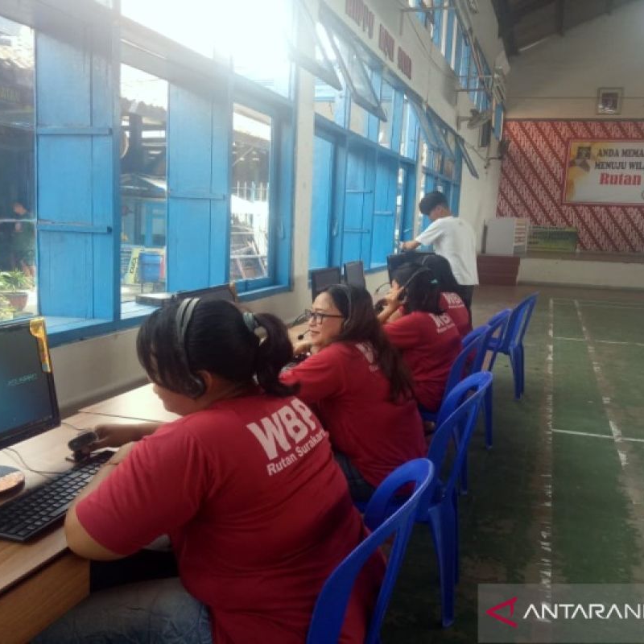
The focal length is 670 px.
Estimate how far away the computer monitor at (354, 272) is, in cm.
434.0
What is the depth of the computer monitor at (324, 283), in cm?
367.0
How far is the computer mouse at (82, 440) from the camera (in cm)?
164.6
